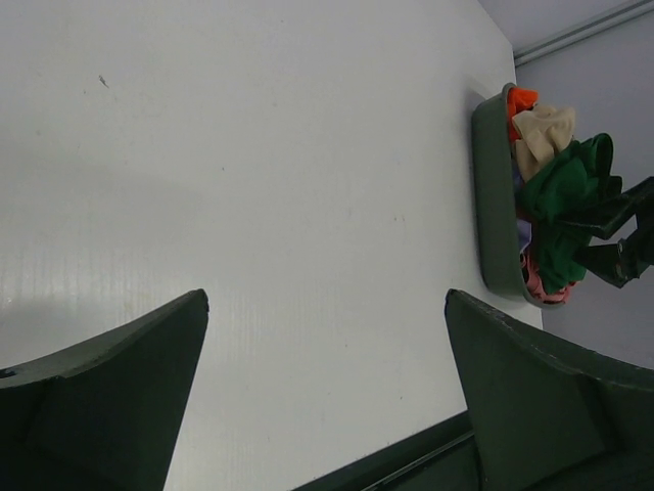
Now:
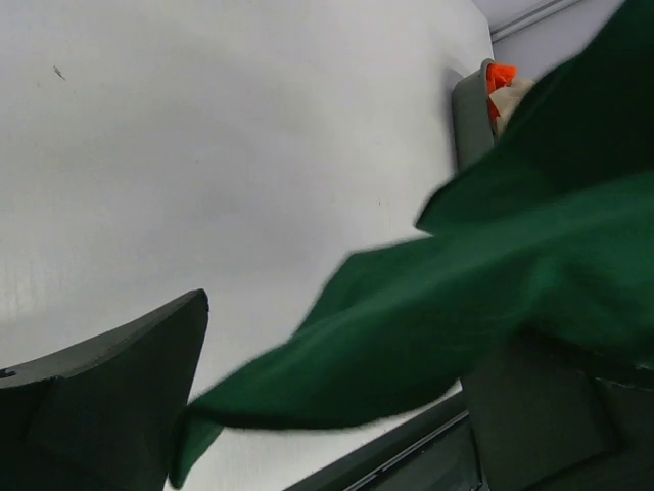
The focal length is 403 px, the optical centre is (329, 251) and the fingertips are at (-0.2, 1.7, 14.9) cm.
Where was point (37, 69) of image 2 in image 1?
[85, 75]
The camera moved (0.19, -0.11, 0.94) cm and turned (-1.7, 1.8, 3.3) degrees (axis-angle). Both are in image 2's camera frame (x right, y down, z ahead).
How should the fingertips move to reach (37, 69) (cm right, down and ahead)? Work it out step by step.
Match in image 1: (85, 75)
Lens distortion: small
With the camera's turn undone = (85, 75) rotated by (1.7, -1.8, -3.3) degrees = (53, 72)
Shift in x = 53 - 37 = 16 px
Pixels from centre = 53 - 329 = -276 px
Depth = (focal length · move right - pixels from centre · move ahead) / shift = (403 · 0.19 - (-276) · 0.94) / 16 = (76.57 - (-259.44)) / 16 = 336.01 / 16 = 21.0 cm
Right of the camera ≈ -15.4 cm
Down from the camera ≈ -9.7 cm
Offset = (right, down, depth) - fingertips = (-15.4, -9.7, 21.0) - (-0.2, 1.7, 14.9) = (-15.2, -11.4, 6.1) cm
Between the fingers? no
